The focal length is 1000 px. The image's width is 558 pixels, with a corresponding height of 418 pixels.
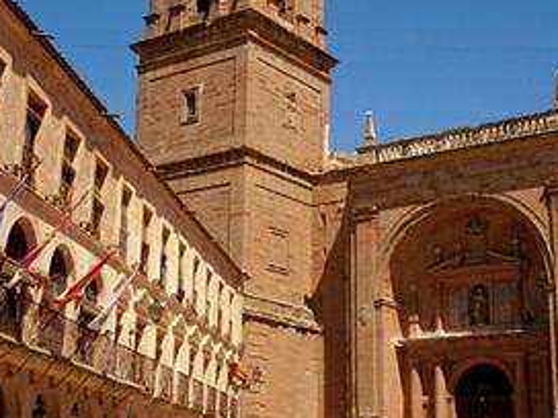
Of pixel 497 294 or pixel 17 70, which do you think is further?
pixel 497 294

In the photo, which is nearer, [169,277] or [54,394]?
[54,394]

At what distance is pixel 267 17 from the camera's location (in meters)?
39.0

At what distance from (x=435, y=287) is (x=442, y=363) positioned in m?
2.95

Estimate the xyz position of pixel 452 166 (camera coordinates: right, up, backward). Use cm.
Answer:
(642, 156, -3699)

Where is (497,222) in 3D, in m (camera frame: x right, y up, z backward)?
(8.06, -0.49, -36.86)

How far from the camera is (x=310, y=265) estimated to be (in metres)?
40.3

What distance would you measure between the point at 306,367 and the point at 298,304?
2.50 m

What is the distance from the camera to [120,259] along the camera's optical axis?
2423 centimetres

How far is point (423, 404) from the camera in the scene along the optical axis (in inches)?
1455

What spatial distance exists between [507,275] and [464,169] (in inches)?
165

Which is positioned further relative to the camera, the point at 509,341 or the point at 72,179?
the point at 509,341

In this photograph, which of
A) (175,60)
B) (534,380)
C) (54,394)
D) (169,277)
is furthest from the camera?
(175,60)

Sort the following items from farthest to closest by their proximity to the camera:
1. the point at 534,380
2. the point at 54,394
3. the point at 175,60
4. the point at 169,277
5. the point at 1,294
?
the point at 175,60, the point at 534,380, the point at 169,277, the point at 54,394, the point at 1,294

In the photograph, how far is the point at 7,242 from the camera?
18.4m

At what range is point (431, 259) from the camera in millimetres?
38252

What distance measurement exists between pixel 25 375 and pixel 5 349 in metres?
1.63

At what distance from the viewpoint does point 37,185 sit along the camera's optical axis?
63.7 ft

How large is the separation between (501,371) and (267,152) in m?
12.0

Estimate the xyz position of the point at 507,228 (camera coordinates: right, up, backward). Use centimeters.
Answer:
(840, -71, -3670)

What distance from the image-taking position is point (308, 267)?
40229 mm

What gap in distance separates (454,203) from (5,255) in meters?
22.0

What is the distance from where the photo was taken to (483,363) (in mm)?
36388
